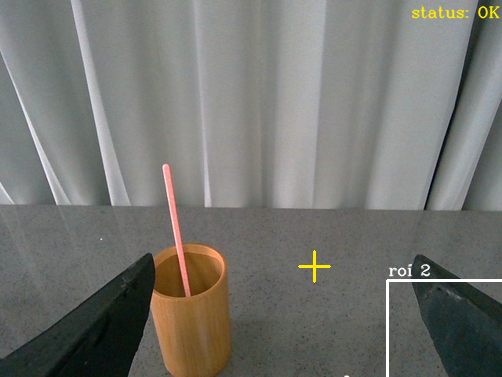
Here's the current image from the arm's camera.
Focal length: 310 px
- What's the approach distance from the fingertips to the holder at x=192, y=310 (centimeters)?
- 11.6 centimetres
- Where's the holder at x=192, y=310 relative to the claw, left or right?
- left
